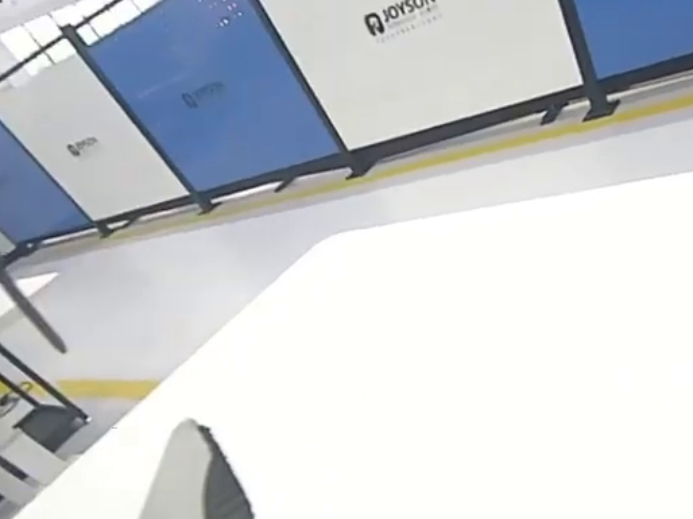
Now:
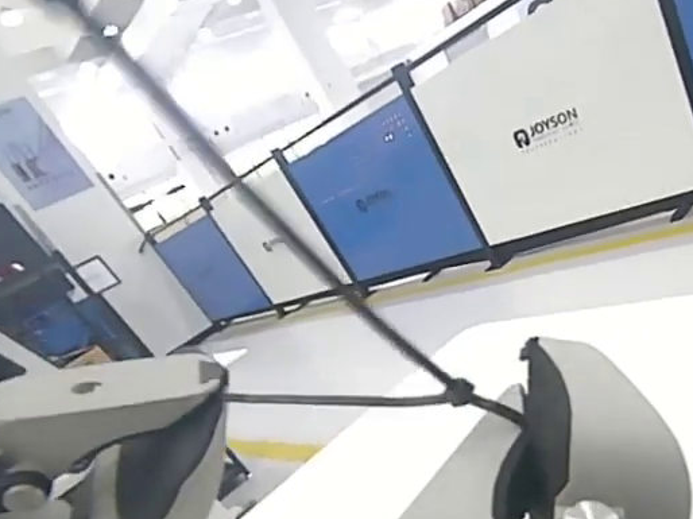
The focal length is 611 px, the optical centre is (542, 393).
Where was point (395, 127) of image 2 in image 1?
[220, 3]
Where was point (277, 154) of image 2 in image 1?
[69, 32]
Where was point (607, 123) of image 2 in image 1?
[468, 9]
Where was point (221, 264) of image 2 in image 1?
[16, 173]
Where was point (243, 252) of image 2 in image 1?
[42, 157]
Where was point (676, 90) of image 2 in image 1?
out of view
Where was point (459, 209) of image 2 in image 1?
[308, 107]
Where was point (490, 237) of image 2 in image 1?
[347, 141]
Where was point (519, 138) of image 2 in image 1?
[371, 23]
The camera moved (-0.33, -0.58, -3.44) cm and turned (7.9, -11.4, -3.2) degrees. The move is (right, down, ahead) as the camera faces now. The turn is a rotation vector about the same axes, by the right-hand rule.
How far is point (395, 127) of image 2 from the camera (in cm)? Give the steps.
Match in image 1: (220, 3)
Lens distortion: too large to triangulate
Depth by eye ≈ 300.6 cm
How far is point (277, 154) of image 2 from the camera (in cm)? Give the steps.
Match in image 1: (69, 32)
Lens distortion: too large to triangulate
Depth by eye ≈ 351.9 cm
